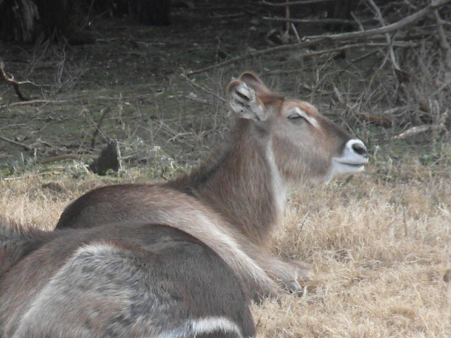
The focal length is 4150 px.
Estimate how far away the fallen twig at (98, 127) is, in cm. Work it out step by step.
Opposite edges: (108, 105), (90, 149)
Physical size ≈ 22.1 cm
Size in pixels = √((108 - 90)² + (149 - 105)²) = 48 px
Distance from the camera = focal length × physical size / size in pixels = 4150 × 22.1 / 48 = 1910.7 cm
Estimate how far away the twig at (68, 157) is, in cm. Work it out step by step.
Opposite edges: (40, 160), (97, 155)
Physical size ≈ 26.1 cm
Size in pixels = √((97 - 40)² + (160 - 155)²) = 57 px
Distance from the camera = focal length × physical size / size in pixels = 4150 × 26.1 / 57 = 1900.3 cm
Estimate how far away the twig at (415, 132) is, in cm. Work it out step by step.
Opposite edges: (392, 138), (433, 125)
Physical size ≈ 20.4 cm
Size in pixels = √((433 - 392)² + (138 - 125)²) = 43 px
Distance from the camera = focal length × physical size / size in pixels = 4150 × 20.4 / 43 = 1968.8 cm
